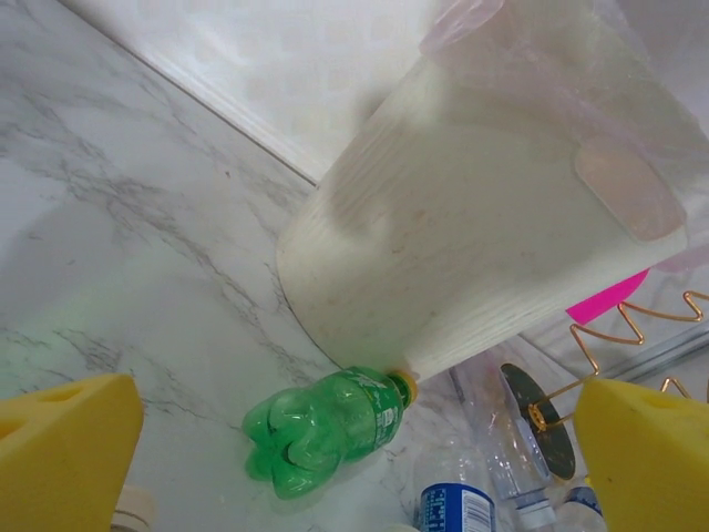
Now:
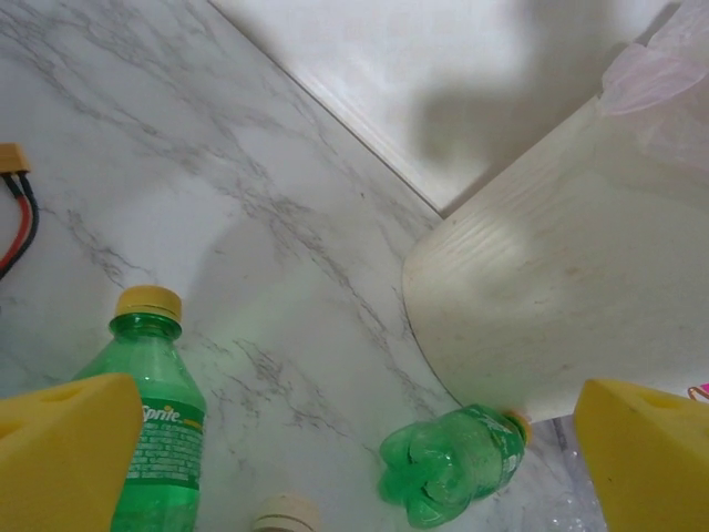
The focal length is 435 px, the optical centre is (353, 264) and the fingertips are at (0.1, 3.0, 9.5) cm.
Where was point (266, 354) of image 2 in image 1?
[100, 342]
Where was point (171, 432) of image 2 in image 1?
out of view
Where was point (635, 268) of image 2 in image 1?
[473, 201]
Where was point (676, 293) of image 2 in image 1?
[511, 219]
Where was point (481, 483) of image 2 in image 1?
[352, 442]
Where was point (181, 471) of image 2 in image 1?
out of view
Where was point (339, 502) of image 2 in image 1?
[198, 488]
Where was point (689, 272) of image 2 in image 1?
[518, 196]
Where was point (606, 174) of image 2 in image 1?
[436, 112]
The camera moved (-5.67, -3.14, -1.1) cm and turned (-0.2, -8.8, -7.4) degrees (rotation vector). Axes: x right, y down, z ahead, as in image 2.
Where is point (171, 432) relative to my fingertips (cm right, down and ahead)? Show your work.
Match in image 1: out of view, so can't triangulate
Depth by eye ≈ 16.5 cm
Right of the camera ≈ -7.0 cm
Down from the camera ≈ 6.5 cm
From the fingertips = (right, down, depth) - fingertips = (-7.0, 6.5, 16.5) - (0.1, 3.0, 9.5) = (-7.1, 3.5, 7.0) cm
Would closing now pinch that exact spot? no
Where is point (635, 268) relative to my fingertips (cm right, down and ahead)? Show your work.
Match in image 1: (473, 201)
Lens distortion: small
Corrected for the turn = (473, 201) rotated by (0.2, 8.8, 7.4) degrees = (556, 217)
Disparity in x = 556 - 635 = -79 px
Pixels from centre = 556 - 353 = 203 px
Depth = (focal length · move right - pixels from centre · move ahead) / disparity = (435 · (-5.67) - 203 · (-1.1)) / (-79) = (-2466.45 - (-223.3)) / (-79) = -2243.15 / (-79) = 28.4 cm
Right of the camera ≈ 18.6 cm
Down from the camera ≈ 0.3 cm
From the fingertips = (right, down, depth) - fingertips = (18.6, 0.3, 28.4) - (0.1, 3.0, 9.5) = (18.5, -2.7, 18.9) cm
Would closing now pinch that exact spot? no
